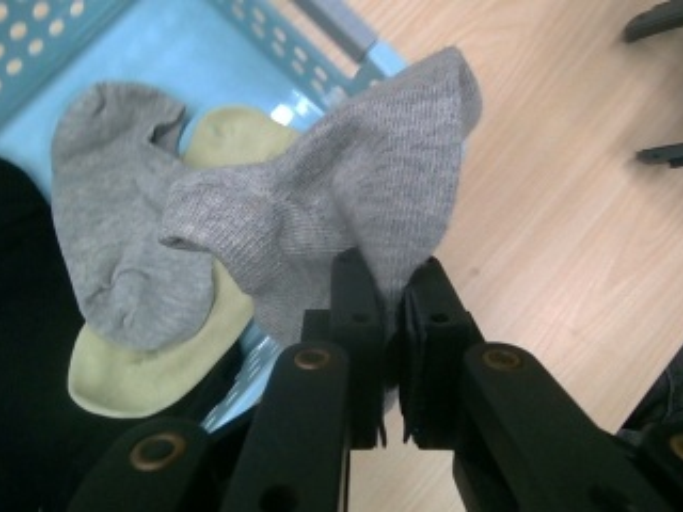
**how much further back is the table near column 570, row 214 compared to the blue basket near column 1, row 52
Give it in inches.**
3.6

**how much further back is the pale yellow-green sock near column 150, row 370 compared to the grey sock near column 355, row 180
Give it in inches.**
5.9

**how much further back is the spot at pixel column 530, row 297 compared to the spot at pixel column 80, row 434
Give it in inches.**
2.4

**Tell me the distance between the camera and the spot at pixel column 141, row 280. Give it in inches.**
9.8

